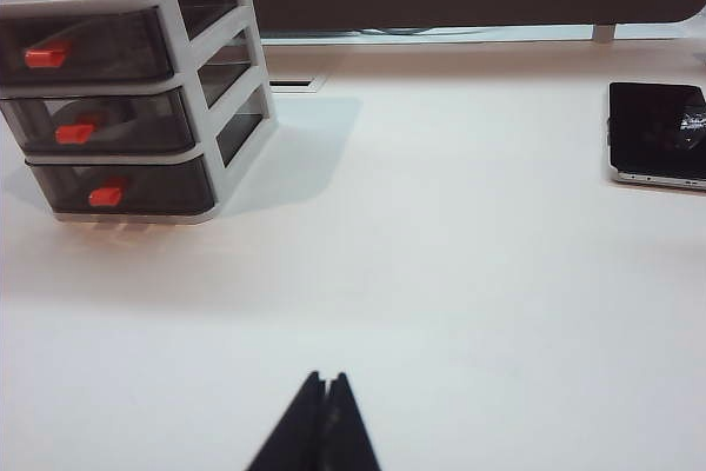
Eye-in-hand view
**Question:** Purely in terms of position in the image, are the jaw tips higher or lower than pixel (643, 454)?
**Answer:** higher

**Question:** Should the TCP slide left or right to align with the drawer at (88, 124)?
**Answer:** left

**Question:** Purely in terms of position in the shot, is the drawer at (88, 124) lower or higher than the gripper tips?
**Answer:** higher

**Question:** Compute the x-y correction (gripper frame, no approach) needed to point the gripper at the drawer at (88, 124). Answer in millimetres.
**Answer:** left by 185 mm; down by 66 mm

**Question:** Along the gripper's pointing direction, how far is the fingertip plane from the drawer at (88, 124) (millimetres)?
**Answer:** 253 mm

